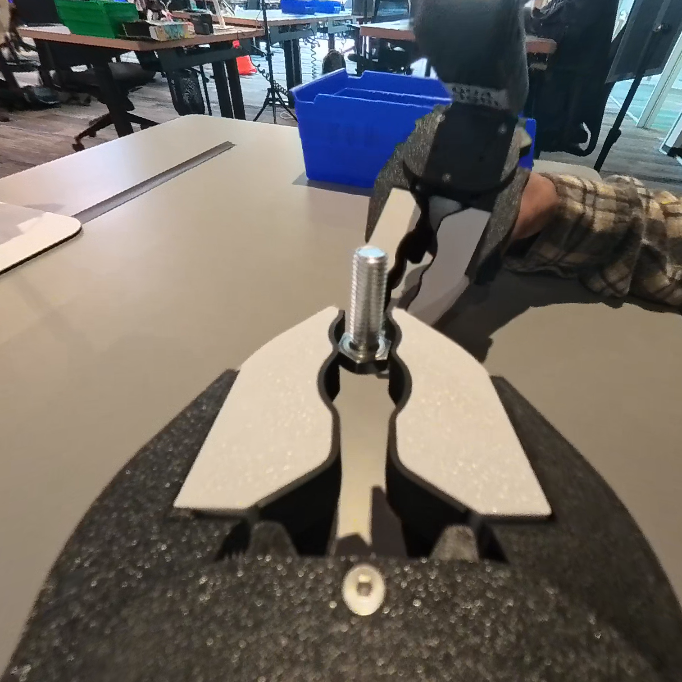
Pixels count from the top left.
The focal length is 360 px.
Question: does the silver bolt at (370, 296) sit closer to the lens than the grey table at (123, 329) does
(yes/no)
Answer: Yes.

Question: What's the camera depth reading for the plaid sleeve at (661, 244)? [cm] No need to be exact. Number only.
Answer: 28

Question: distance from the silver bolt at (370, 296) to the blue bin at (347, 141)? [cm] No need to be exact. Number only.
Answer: 42

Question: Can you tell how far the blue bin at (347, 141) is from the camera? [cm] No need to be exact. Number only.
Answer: 45

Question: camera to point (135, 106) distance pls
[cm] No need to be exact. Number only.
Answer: 383

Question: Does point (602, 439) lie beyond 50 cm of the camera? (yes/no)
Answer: No.

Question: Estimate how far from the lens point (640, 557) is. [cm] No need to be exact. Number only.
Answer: 5

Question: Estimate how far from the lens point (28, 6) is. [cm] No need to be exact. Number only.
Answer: 242

